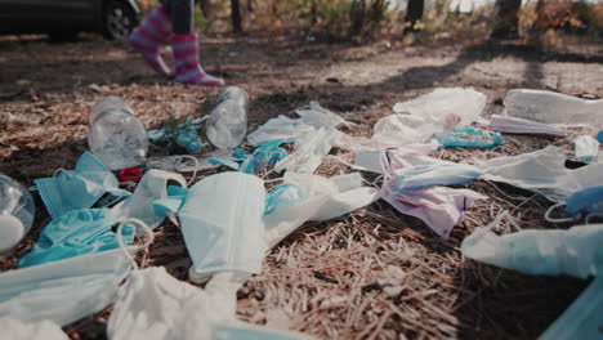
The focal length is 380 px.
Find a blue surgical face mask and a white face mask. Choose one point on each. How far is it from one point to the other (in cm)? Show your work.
Blue surgical face mask: at (77, 236), depth ~ 40.5 cm
White face mask: at (317, 202), depth ~ 43.0 cm
Gap across the image ~ 26.2 cm
Depth gap = 43.0 - 40.5 = 2.5 cm
Total distance = sqrt(gap across the image**2 + depth gap**2) = sqrt(26.2**2 + 2.5**2) = 26.3 cm
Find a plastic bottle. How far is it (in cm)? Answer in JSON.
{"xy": [116, 134], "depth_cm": 63.2}
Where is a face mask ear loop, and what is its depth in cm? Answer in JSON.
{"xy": [121, 238], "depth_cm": 37.0}
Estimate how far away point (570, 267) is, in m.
0.332
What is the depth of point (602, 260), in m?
0.321
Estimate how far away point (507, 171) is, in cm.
48.9
